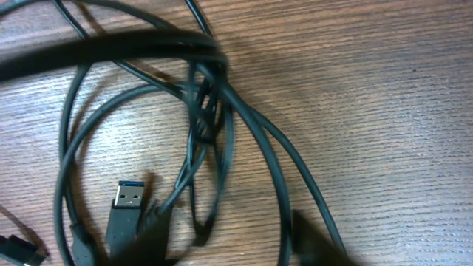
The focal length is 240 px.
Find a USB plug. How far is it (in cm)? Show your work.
Location: (126, 211)
Endpoints: (109, 216), (138, 222)
Span in the image = sqrt((138 - 109)**2 + (222 - 216)**2) = 30 px
Physical span ~ 1.6 cm
Depth = focal length * physical span / span in the image = 240 * 1.6 / 30 = 12.8 cm
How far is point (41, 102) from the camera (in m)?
0.126
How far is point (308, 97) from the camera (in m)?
0.119
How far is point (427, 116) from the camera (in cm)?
11.7
